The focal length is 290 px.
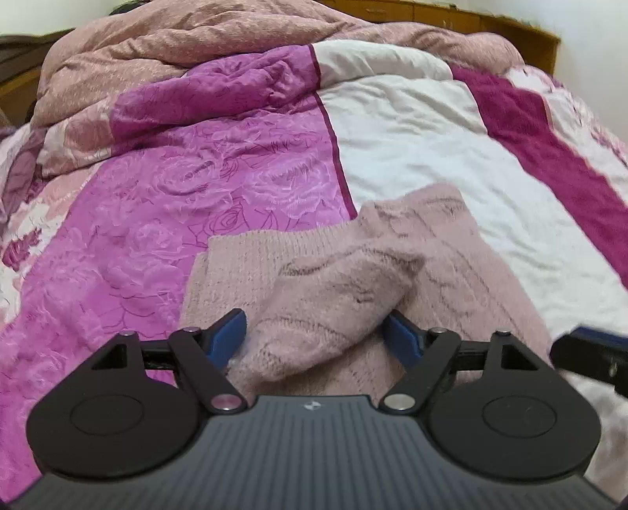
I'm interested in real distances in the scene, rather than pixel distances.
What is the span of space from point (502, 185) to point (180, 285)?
37.0cm

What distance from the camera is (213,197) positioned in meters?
0.32

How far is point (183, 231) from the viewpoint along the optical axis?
28.2 cm

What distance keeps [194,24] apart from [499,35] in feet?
7.08

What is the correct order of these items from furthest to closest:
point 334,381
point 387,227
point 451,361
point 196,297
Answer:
point 387,227, point 196,297, point 334,381, point 451,361

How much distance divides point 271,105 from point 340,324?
0.48 m

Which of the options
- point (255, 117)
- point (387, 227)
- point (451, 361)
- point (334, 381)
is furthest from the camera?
point (255, 117)

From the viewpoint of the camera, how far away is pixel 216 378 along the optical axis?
69mm

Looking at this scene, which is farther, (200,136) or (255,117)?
(255,117)

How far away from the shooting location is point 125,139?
1.416 feet

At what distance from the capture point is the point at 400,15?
1657 millimetres

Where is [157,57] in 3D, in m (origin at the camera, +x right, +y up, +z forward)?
(-0.344, 0.416, 0.479)

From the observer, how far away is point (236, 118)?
0.46 metres

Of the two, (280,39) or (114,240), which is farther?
(280,39)

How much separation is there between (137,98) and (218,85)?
0.488ft

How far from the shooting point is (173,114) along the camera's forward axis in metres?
0.42

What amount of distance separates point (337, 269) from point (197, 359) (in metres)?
0.08

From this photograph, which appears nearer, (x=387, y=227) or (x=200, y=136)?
(x=387, y=227)

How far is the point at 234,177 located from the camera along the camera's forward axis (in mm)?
347

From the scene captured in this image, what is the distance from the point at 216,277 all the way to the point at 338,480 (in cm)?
17.6

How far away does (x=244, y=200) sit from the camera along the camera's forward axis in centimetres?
31.4

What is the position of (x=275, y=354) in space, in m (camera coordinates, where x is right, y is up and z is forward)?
(-0.016, -0.044, 0.114)

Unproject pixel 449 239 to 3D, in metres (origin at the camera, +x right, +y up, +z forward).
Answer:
(0.094, 0.005, 0.190)
